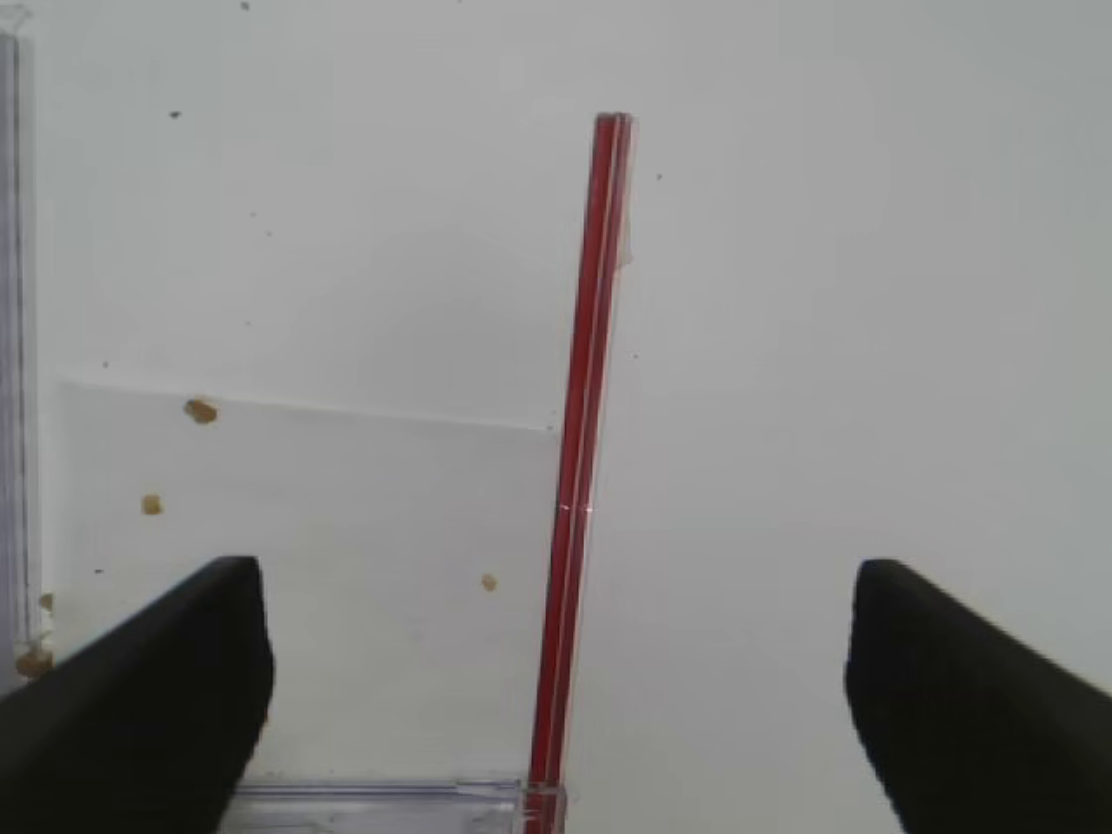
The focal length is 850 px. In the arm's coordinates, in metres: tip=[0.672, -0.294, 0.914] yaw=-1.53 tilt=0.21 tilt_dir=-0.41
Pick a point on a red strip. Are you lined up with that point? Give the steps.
Red strip: at (612, 129)
Going straight down, the gripper lands at: (514, 408)
Error right in the image ≈ 0.028 m
Error up in the image ≈ 0.082 m
Image right, in the arm's axes = (cos(yaw), sin(yaw)) = (cos(-1.53), sin(-1.53)) = (0.041, -0.999)
Image up, in the arm's axes = (-sin(yaw), cos(yaw)) = (0.999, 0.041)
Move = error right · image right + error up · image up = 0.028 · (0.041, -0.999) + 0.082 · (0.999, 0.041) = (0.083, -0.025) m
Target = tip + move = (0.672, -0.294) + (0.083, -0.025) = (0.755, -0.319) m
Distance to move = √(0.083² + (-0.025)²) = 0.087 m
Lined up (within 0.02 m)? 0.087 ≥ 0.02, so no
